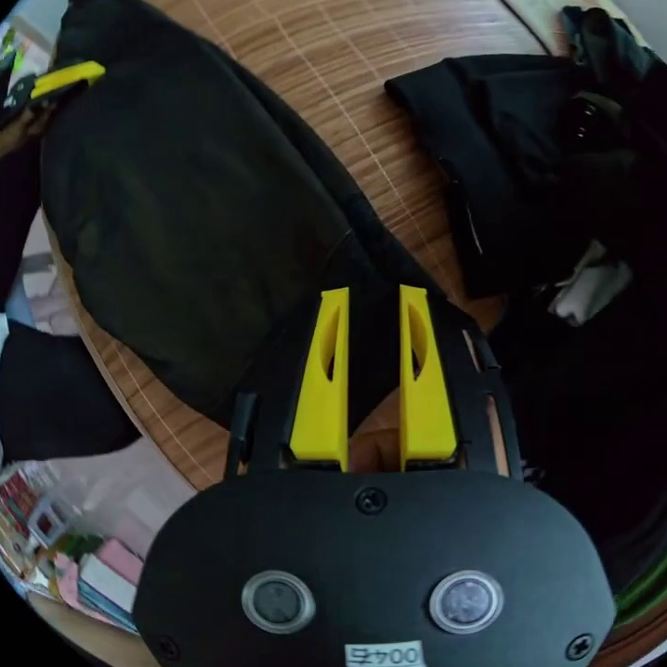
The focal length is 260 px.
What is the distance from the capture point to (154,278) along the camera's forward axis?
0.586 feet

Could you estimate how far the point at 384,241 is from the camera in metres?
0.201

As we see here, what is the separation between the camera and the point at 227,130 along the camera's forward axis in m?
0.165

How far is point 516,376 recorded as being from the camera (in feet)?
0.716

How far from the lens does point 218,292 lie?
189mm

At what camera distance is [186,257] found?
183 millimetres

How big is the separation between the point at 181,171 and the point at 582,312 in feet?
1.230

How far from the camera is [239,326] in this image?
194mm

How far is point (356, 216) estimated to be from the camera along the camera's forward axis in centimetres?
19.5

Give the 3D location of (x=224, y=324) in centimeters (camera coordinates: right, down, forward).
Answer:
(-8.4, -0.6, 19.2)

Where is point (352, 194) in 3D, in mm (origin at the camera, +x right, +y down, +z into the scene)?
(13, -112, 191)

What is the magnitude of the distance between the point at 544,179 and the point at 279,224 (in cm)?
24.6

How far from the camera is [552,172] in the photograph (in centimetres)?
15.8

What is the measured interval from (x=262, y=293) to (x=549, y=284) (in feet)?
0.816

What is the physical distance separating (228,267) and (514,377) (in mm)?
279

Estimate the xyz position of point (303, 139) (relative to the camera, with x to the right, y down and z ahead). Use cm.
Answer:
(-3.0, -15.6, 17.7)

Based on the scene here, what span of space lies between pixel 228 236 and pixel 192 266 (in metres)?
0.036

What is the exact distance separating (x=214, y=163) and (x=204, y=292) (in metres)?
0.104
